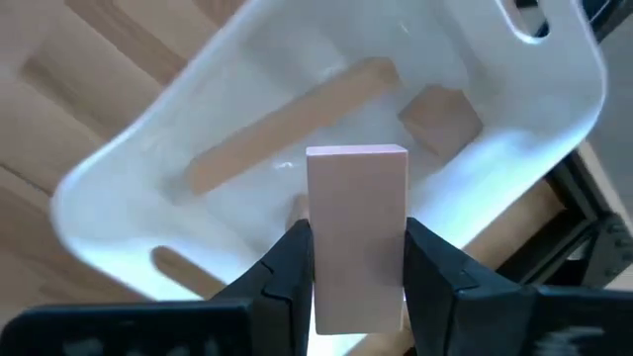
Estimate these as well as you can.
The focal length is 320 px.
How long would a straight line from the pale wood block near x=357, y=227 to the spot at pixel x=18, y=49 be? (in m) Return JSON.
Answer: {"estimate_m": 0.188}
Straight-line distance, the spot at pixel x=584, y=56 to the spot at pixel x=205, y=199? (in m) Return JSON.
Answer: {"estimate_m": 0.207}
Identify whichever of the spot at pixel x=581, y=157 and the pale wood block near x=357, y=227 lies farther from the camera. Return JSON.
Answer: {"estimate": "spot at pixel x=581, y=157"}
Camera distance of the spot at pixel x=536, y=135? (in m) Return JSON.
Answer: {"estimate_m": 0.161}
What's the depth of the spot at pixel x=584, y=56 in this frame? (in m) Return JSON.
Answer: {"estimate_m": 0.136}
